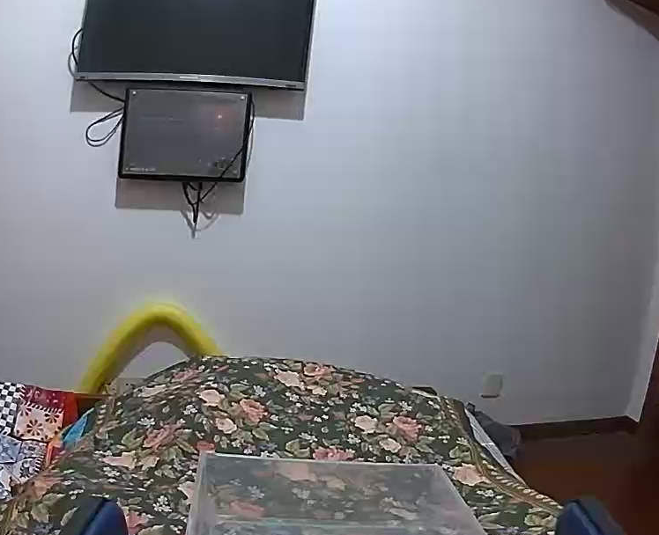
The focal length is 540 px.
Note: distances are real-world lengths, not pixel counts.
Between point (218, 89) and point (638, 81), the distance is 5.8 ft.
From where the picture was taken, point (629, 128) is about 6.7 ft away.
The distance from the camera to point (564, 304) is 6.9 ft.
